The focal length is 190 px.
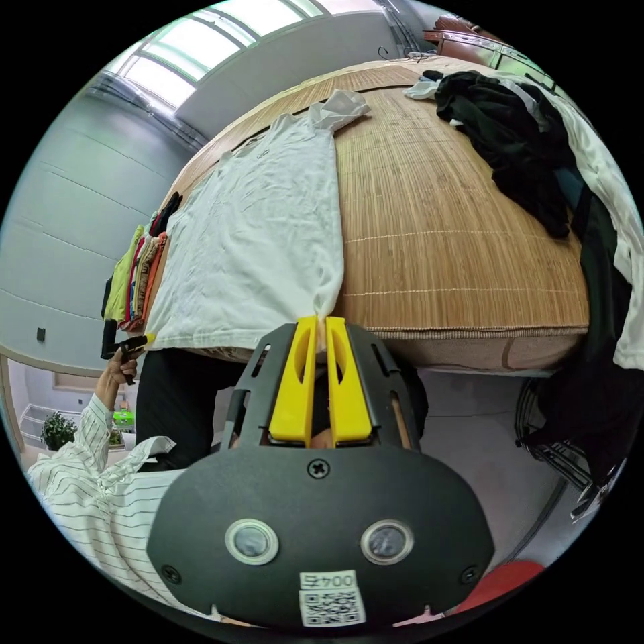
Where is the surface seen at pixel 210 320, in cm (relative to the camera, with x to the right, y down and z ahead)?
(-20.7, -1.0, 30.9)

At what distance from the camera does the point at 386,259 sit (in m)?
0.198

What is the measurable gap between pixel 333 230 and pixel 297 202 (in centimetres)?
11.9

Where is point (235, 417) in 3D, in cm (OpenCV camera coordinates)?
(-3.5, 3.6, 6.5)

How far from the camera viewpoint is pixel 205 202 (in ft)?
1.628

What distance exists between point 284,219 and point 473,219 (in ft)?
0.930

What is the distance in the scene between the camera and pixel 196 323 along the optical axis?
331 mm

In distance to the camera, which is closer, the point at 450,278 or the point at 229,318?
the point at 450,278

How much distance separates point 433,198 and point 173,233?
2.824ft

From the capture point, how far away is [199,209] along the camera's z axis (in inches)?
19.85

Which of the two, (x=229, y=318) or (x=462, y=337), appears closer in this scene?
(x=462, y=337)

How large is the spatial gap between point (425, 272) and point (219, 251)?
39.8 cm

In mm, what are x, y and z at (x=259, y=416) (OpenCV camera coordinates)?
(-24, 34, 63)

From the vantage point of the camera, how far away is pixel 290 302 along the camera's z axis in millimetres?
238

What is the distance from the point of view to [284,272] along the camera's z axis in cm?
25.9

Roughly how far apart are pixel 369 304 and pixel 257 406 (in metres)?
0.159

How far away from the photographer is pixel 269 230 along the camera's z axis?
0.297 meters

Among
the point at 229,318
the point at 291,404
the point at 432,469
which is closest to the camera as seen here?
the point at 432,469

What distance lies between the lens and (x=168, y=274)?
477mm

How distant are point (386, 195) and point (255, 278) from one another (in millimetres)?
232

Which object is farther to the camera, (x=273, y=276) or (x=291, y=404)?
(x=273, y=276)

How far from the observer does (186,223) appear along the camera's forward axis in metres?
0.521

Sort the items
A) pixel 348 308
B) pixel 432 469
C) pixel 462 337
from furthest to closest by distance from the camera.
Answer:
pixel 348 308, pixel 462 337, pixel 432 469
